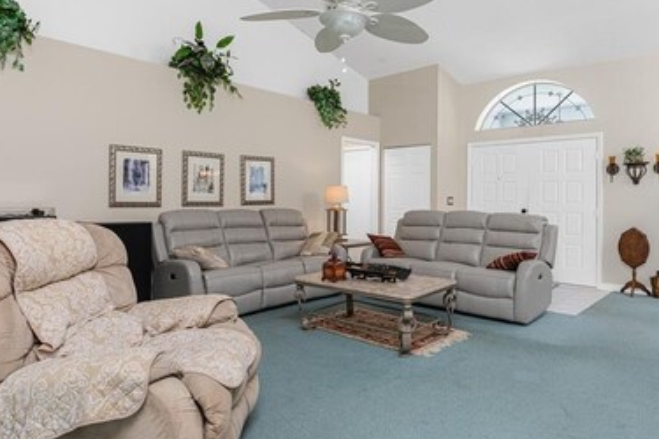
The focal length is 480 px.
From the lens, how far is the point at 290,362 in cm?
331

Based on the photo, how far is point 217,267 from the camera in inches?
182

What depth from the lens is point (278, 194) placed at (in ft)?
20.1

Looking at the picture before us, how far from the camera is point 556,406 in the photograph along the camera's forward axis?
99.3 inches

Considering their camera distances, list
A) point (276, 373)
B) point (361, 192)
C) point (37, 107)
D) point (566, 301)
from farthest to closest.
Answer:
point (361, 192)
point (566, 301)
point (37, 107)
point (276, 373)

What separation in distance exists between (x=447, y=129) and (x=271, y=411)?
5.17 metres

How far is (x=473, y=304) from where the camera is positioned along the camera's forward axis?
4311 millimetres

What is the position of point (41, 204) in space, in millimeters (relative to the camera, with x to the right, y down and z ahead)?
(-2416, -146, 4262)

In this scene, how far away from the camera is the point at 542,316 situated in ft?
14.3

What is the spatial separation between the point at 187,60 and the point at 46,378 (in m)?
4.07

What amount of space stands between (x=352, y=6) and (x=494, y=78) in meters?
4.63

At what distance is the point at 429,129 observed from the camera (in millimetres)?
6668

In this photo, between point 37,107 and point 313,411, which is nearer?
point 313,411

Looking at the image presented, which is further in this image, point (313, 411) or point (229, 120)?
point (229, 120)

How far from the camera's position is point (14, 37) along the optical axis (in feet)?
12.8

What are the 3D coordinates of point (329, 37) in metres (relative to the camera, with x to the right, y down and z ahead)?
(0.01, -1.17, 3.00)

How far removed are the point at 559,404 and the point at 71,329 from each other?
2.44 metres

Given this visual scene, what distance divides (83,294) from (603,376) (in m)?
2.99

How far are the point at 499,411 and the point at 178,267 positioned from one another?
9.86 ft

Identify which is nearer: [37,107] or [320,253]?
[37,107]

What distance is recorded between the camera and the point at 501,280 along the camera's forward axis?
4145mm

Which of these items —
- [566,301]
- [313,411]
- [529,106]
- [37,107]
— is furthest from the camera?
[529,106]

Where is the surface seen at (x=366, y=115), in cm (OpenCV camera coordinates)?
(60, -163, 721)
